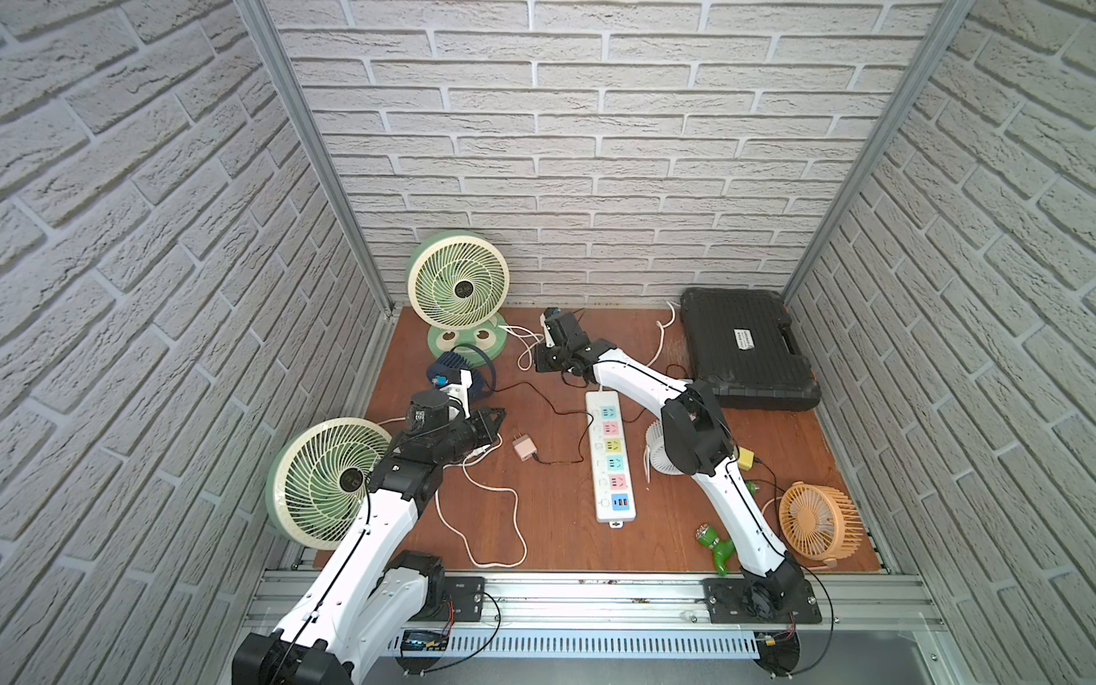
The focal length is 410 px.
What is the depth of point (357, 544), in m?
0.481
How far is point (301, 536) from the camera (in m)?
0.696
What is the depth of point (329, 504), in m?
0.739
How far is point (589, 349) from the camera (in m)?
0.794
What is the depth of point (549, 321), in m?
0.834
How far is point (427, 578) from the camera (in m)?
0.644
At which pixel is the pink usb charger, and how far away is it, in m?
(524, 445), 0.927 m
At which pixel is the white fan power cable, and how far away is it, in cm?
(521, 358), 110.7 cm
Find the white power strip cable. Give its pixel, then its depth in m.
(666, 326), 1.182 m
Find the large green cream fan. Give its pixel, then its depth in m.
(317, 480), 0.722 m
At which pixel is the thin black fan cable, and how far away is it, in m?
(512, 386), 1.014 m
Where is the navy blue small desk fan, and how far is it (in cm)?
(448, 365), 93.6 cm
